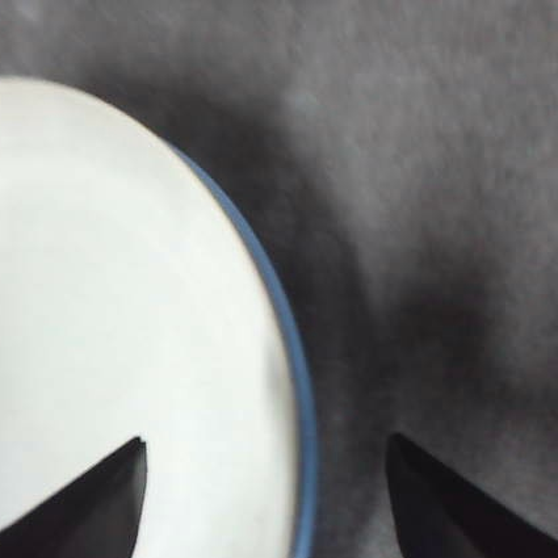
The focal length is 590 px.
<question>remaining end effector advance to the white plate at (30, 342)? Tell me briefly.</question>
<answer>The white plate at (30, 342): 0.077 m.</answer>
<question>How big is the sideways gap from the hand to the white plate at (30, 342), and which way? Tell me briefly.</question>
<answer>About 0.078 m to the left.</answer>
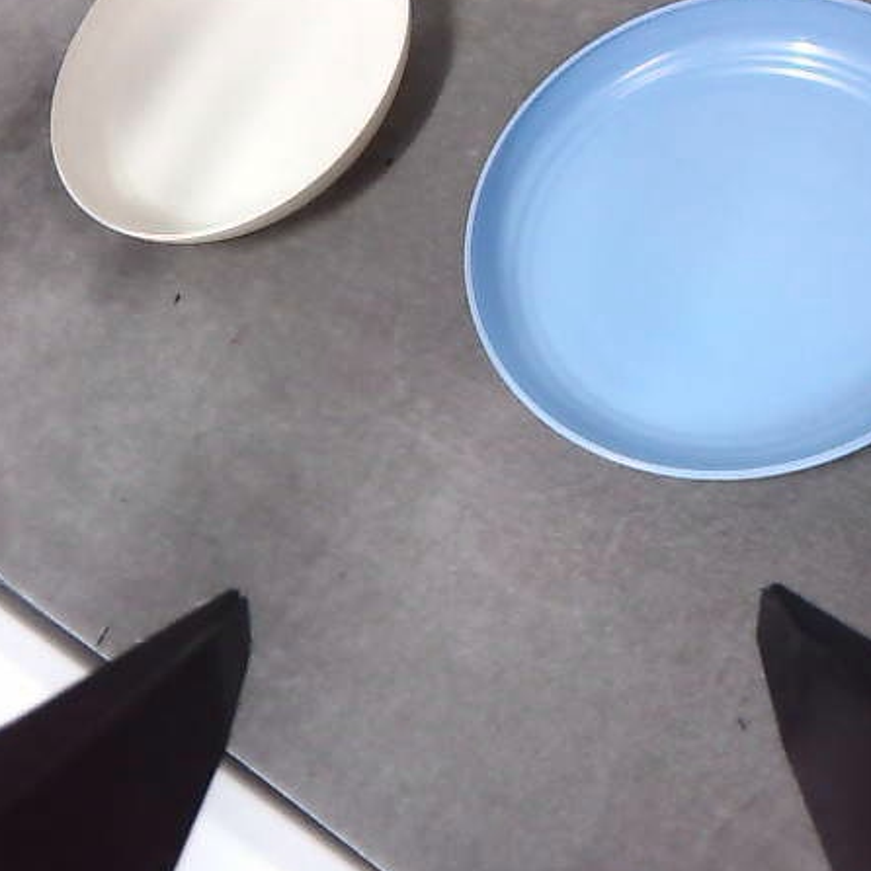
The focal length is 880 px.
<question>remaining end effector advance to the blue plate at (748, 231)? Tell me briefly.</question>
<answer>The blue plate at (748, 231): 0.242 m.</answer>
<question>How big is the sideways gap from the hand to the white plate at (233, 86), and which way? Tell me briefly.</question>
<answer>About 0.138 m to the left.</answer>
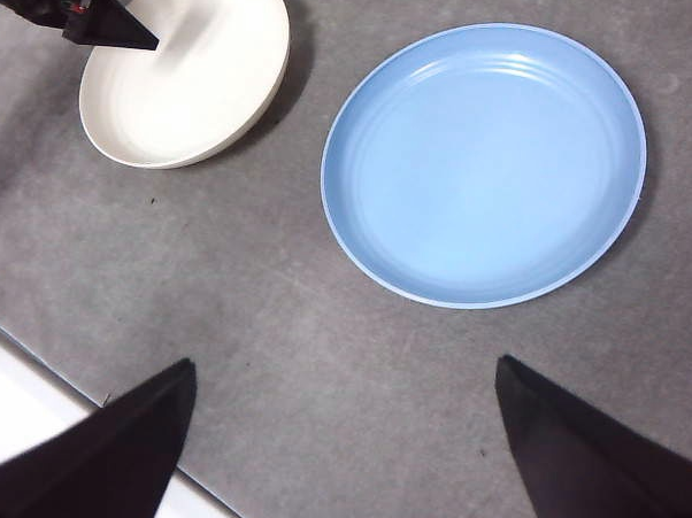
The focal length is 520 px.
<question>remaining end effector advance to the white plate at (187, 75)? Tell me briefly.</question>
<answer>The white plate at (187, 75): 0.380 m.</answer>
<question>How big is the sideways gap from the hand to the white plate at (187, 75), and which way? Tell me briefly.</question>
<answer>About 0.139 m to the left.</answer>
